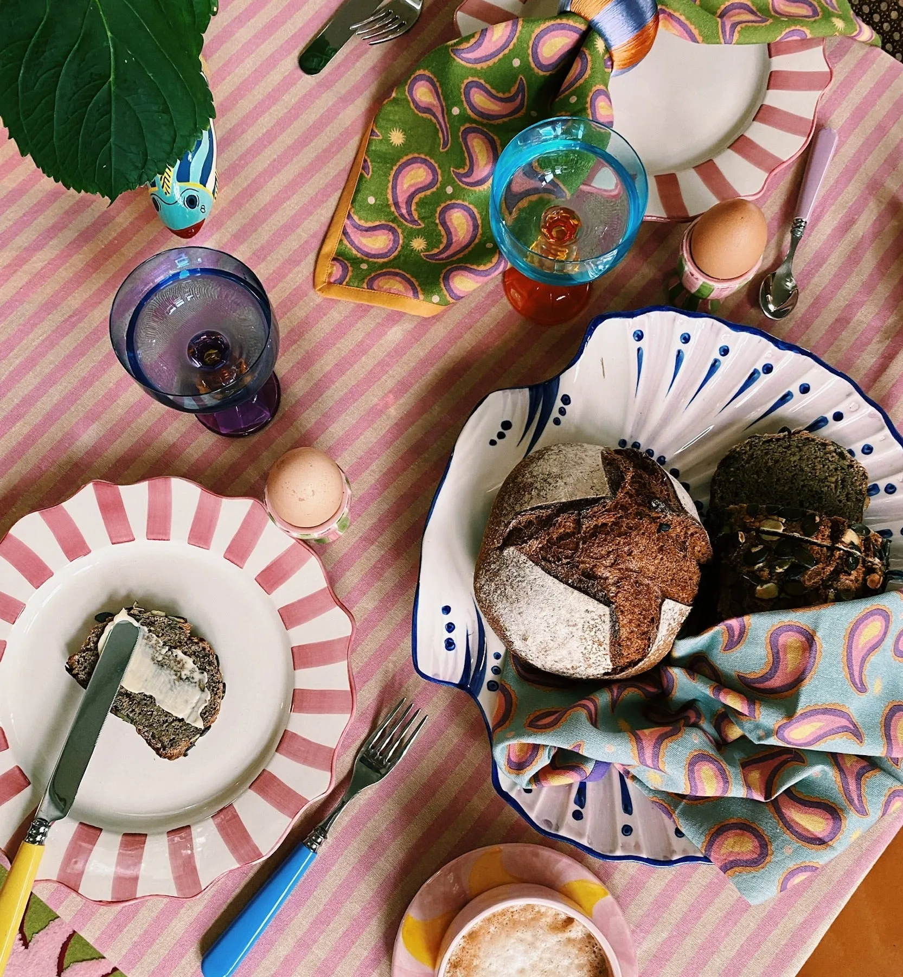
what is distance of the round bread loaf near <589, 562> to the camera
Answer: about 60.8 centimetres
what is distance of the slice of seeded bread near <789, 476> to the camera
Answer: about 64.7 centimetres
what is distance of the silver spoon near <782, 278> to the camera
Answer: about 71.2 centimetres
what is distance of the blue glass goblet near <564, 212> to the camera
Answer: about 68.7 centimetres
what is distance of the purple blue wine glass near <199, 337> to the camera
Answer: about 66.8 centimetres
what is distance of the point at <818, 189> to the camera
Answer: about 71.9 centimetres
